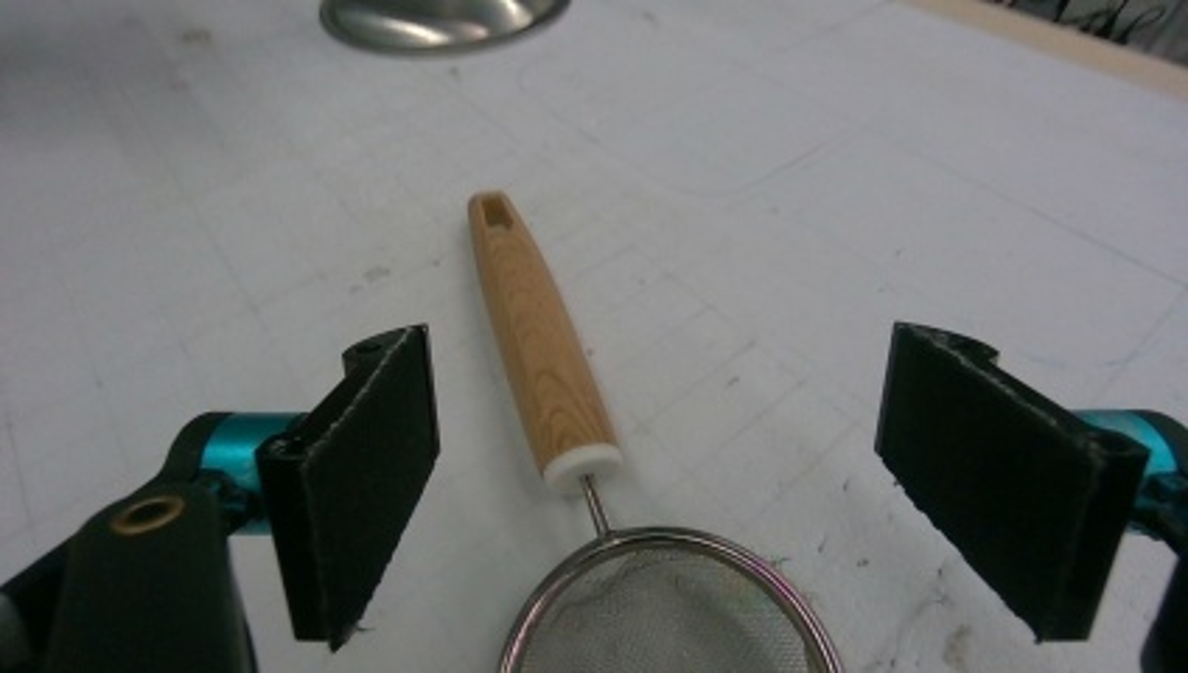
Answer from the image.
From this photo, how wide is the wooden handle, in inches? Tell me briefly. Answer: To fit around the wooden handle, the fingers should spread 0.8 in.
